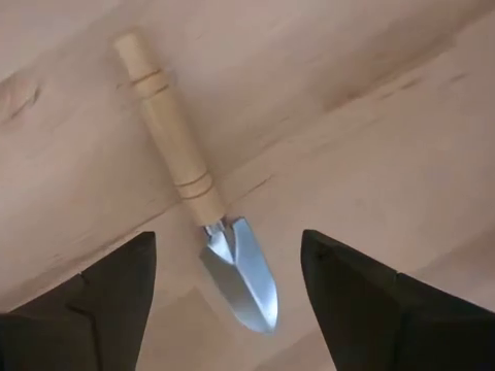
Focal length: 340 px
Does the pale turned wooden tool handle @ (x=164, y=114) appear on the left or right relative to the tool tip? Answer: left
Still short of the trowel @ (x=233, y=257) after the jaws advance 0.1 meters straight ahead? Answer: no
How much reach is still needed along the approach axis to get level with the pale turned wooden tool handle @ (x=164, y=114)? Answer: 55 millimeters
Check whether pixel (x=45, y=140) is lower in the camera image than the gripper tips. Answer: no
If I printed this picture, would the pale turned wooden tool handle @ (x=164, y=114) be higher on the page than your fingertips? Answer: yes
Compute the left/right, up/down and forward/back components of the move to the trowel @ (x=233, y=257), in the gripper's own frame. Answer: right 8 millimeters / down 42 millimeters / forward 58 millimeters
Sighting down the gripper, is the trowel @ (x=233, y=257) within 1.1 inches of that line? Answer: no
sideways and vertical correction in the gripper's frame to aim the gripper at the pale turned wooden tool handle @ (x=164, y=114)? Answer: left 26 millimeters / up 34 millimeters
